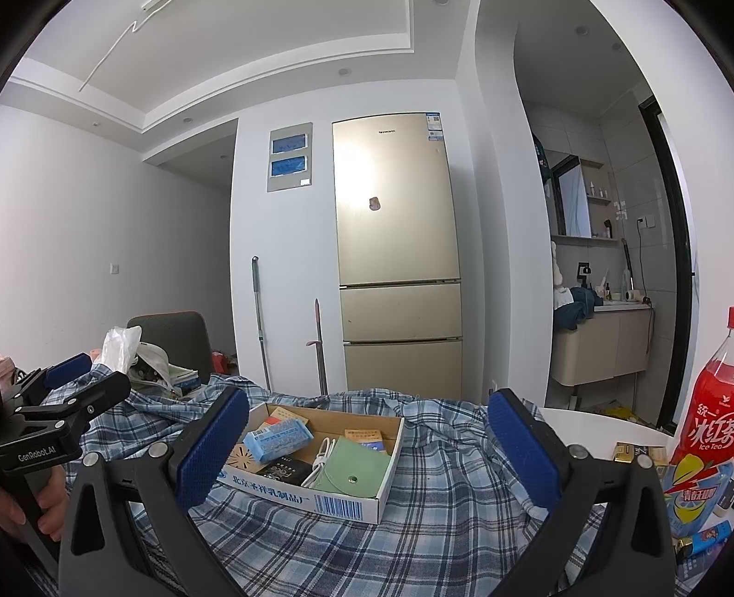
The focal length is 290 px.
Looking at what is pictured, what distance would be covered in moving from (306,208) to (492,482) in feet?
5.944

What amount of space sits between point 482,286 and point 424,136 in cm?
96.5

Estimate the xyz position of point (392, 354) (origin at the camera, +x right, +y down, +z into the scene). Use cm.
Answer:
(11.4, 24.5, 123.1)

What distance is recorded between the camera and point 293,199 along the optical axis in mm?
1794

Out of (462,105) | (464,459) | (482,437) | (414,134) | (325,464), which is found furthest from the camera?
(462,105)

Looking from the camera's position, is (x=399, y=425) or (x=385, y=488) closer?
(x=385, y=488)

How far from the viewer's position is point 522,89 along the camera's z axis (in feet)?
4.535

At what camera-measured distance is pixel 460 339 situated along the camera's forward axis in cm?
119.1

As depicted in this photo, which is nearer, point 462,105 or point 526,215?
point 526,215

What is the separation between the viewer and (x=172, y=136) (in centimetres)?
191.2

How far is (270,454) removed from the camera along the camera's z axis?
0.301 metres

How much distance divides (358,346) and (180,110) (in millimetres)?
2365

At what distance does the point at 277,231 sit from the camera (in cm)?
182.1

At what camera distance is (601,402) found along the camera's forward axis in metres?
1.496

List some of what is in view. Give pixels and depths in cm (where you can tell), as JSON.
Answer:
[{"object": "red ice tea bottle", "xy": [705, 442]}, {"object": "box", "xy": [349, 505], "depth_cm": 22.2}, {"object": "green pouch", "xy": [351, 470], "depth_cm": 27.5}, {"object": "lighter", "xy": [705, 542]}]

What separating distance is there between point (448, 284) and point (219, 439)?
1.177 meters

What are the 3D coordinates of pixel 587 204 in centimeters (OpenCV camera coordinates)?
(154.2, -67.5, 146.5)

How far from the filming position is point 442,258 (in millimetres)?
1178
